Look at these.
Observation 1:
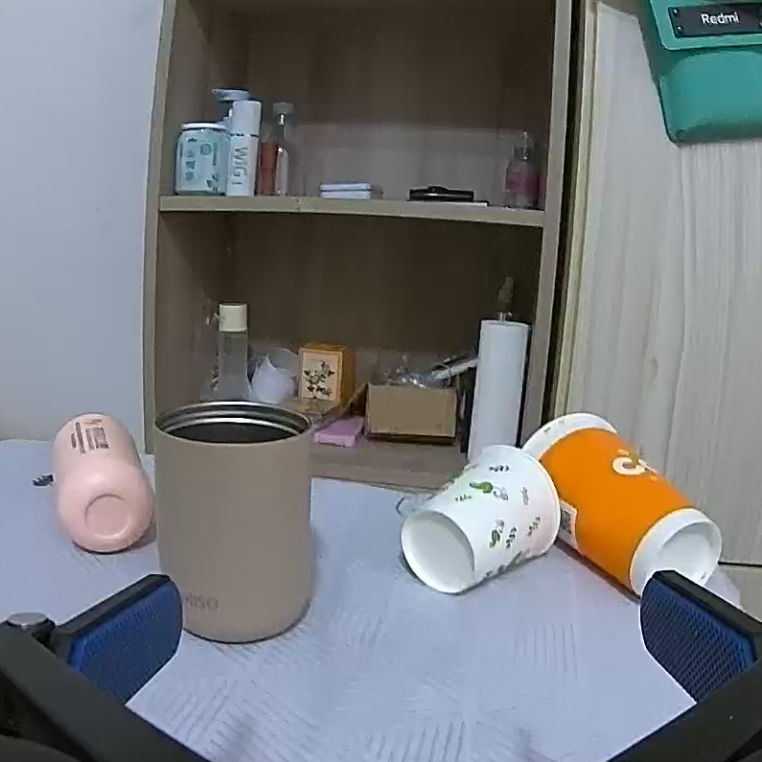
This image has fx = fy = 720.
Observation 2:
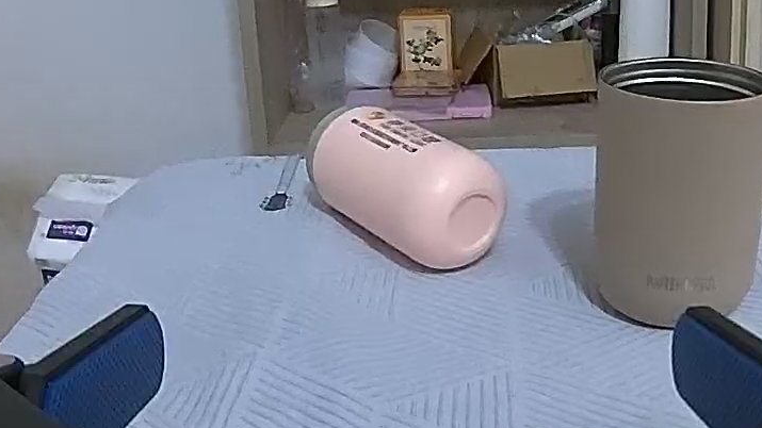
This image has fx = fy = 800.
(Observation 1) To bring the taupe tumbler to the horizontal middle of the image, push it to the right.
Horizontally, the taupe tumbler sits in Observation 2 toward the right.
